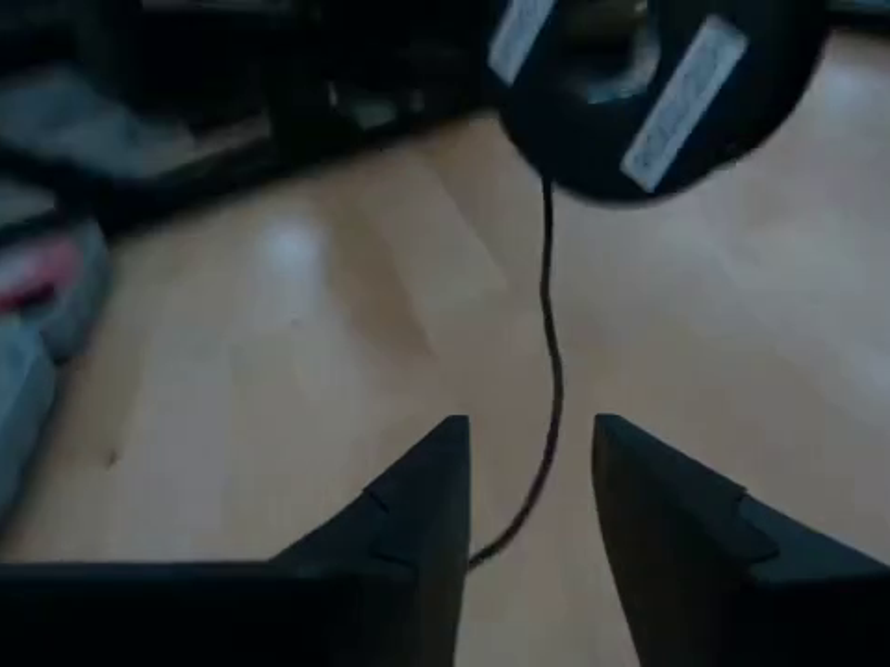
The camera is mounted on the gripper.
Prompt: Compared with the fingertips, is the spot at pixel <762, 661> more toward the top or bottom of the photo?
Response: bottom

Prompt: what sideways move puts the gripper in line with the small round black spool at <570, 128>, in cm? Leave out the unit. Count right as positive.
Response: 1.1

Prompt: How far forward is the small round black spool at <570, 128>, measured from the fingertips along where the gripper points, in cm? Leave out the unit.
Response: 4.8

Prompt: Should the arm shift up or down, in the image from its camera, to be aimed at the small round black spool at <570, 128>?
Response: up

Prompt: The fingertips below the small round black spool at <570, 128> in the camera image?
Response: yes

